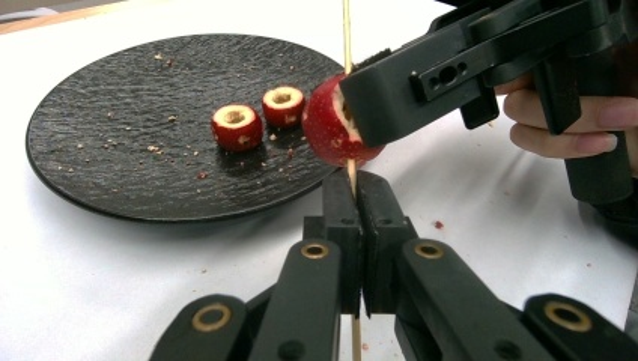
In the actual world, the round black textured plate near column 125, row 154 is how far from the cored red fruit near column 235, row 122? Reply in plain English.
About 0.066 m, straight-line.
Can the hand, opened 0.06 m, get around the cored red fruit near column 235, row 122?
yes
